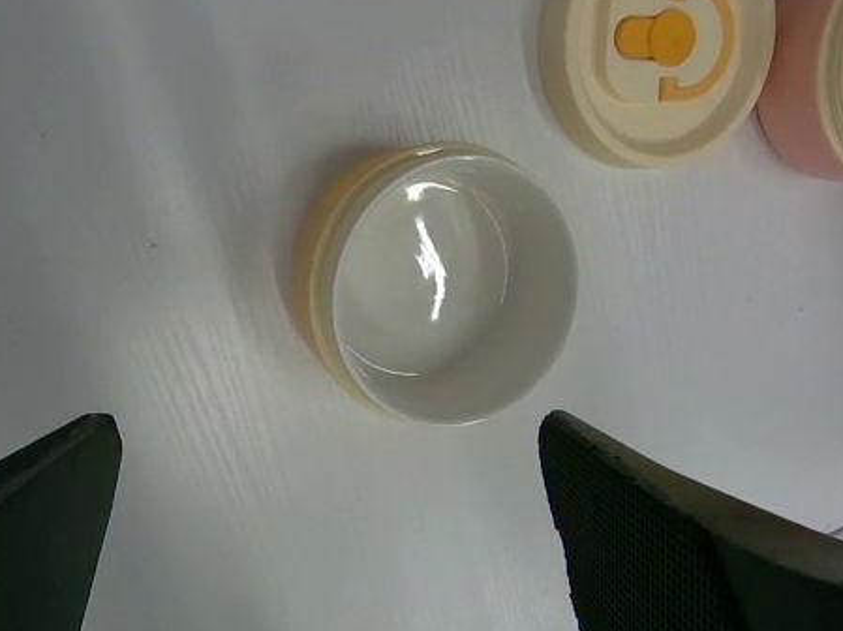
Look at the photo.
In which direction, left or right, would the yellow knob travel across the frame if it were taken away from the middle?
right
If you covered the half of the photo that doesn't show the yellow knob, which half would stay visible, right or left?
right
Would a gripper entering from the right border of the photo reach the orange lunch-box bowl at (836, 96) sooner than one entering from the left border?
yes
